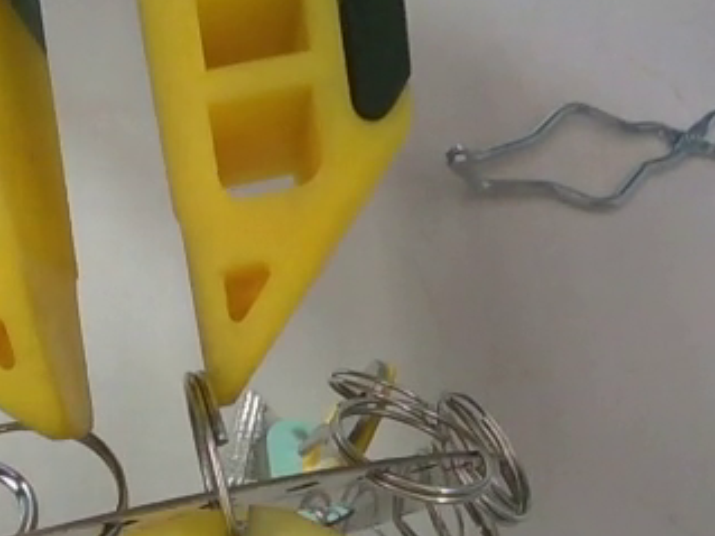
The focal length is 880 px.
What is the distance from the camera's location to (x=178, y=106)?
0.09 m

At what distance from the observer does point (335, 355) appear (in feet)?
0.94

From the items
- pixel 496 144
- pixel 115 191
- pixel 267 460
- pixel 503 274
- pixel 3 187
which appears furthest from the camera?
pixel 496 144

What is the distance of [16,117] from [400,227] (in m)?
0.22

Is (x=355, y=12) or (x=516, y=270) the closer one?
(x=355, y=12)

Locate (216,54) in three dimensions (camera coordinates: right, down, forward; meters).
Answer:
(-0.015, -0.023, 0.094)

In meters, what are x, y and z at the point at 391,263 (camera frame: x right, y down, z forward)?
(0.011, -0.002, 0.307)

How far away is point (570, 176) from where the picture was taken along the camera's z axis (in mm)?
349

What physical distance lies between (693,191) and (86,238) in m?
0.24

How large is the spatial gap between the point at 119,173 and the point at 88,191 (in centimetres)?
1.3

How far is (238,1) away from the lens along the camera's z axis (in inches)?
3.44

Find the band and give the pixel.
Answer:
(110, 521)

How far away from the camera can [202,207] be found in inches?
3.49

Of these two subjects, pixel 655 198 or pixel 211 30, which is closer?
pixel 211 30

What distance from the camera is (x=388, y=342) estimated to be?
0.970ft

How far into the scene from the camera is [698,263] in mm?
352

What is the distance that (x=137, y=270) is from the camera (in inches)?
10.85

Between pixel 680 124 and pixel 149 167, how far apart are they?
0.22m
